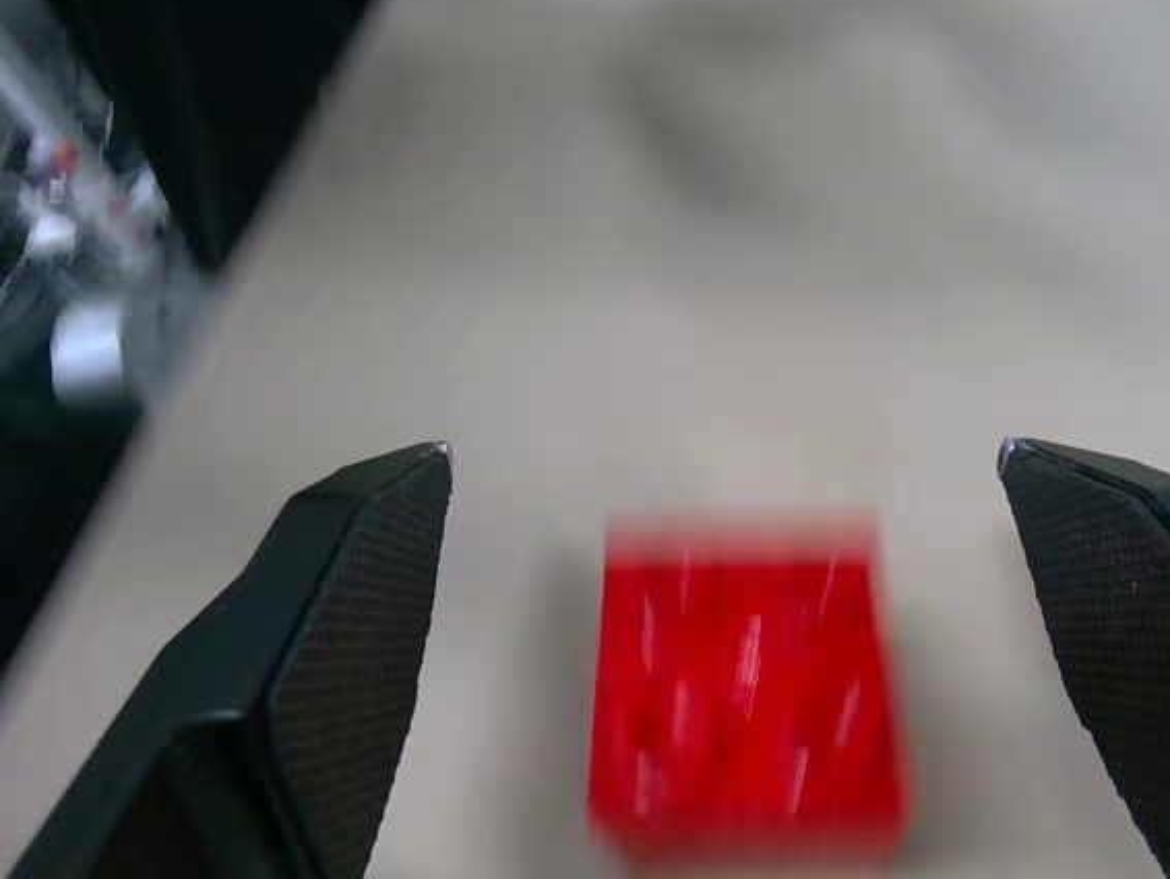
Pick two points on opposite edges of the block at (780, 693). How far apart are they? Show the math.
True span ≈ 3.3 cm
Endpoints: (595, 695), (892, 692)
Apparent span = √((892 - 595)² + (695 - 692)²) = 297 px
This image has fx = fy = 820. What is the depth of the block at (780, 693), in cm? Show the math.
Depth = focal length × true span / apparent span = 820 × 3.3 / 297 = 9.1 cm
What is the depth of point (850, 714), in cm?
8.7
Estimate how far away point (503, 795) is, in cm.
9.0
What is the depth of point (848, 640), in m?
0.09
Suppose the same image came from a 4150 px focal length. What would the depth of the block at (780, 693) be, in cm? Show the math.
Depth = focal length × true span / apparent span = 4150 × 3.3 / 297 = 46.1 cm
